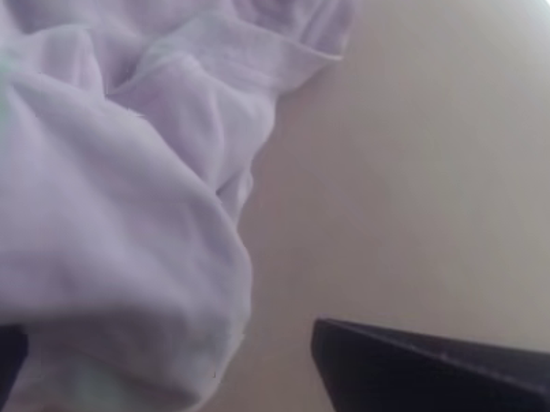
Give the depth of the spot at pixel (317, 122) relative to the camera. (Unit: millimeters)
252
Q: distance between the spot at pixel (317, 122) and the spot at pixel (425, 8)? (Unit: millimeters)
138
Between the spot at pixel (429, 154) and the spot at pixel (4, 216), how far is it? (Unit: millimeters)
244
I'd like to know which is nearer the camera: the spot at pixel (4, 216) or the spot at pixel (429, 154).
spot at pixel (4, 216)
